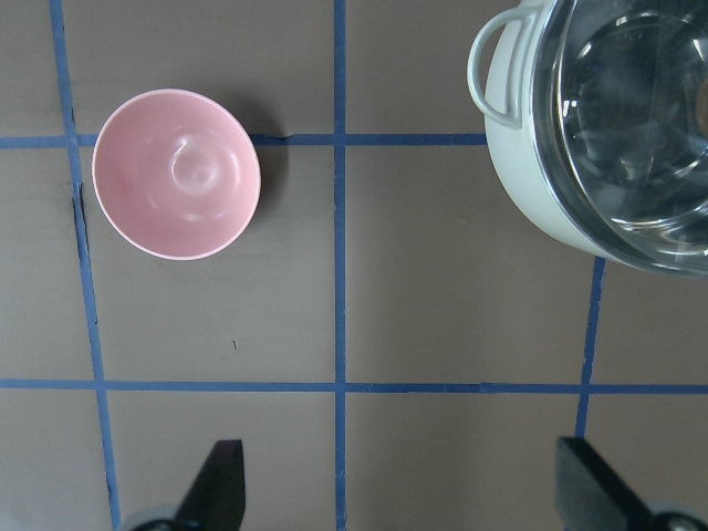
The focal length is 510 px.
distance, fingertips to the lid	36.2 cm
